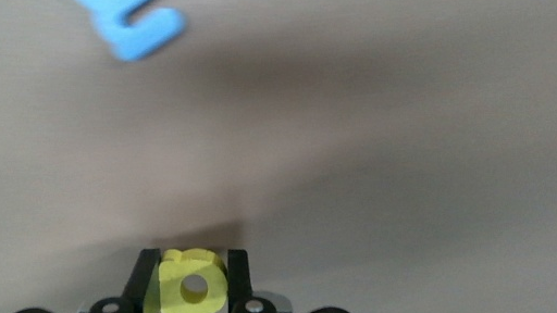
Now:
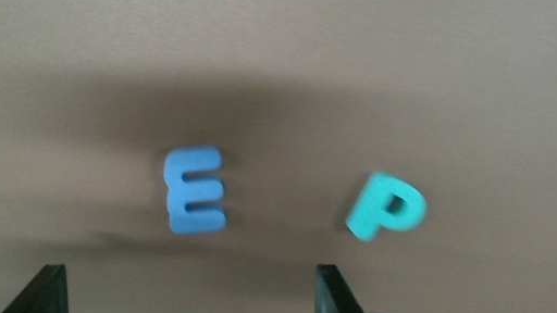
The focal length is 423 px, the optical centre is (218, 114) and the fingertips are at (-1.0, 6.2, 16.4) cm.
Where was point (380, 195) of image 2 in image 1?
out of view
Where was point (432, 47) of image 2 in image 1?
out of view
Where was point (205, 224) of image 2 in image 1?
[158, 32]
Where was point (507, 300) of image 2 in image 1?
out of view
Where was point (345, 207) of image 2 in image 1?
out of view
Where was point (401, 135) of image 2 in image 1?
out of view
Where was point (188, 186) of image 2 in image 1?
out of view
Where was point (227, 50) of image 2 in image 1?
out of view
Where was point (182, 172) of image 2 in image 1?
out of view
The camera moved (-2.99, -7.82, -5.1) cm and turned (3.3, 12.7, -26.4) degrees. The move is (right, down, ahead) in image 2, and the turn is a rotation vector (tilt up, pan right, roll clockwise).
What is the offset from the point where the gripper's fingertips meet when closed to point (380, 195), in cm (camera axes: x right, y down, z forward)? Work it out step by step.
In image 1: out of view, so can't triangulate
Depth ≈ 18.3 cm
Right of the camera = (x - centre x) * depth / focal length = (380 - 218) * 18.3 / 423 = 7.0 cm
Down from the camera = (y - centre y) * depth / focal length = (195 - 114) * 18.3 / 423 = 3.5 cm
From the fingertips = (right, down, depth) - fingertips = (7.0, 3.5, 18.3) - (-1.0, 6.2, 16.4) = (8.0, -2.7, 1.9) cm
Between the fingers? no
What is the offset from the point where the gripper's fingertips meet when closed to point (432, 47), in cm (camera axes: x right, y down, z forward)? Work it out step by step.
In image 1: out of view, so can't triangulate
Depth ≈ 17.8 cm
Right of the camera = (x - centre x) * depth / focal length = (432 - 218) * 17.8 / 423 = 9.0 cm
Down from the camera = (y - centre y) * depth / focal length = (47 - 114) * 17.8 / 423 = -2.8 cm
From the fingertips = (right, down, depth) - fingertips = (9.0, -2.8, 17.8) - (-1.0, 6.2, 16.4) = (10.0, -9.0, 1.4) cm
Between the fingers? no
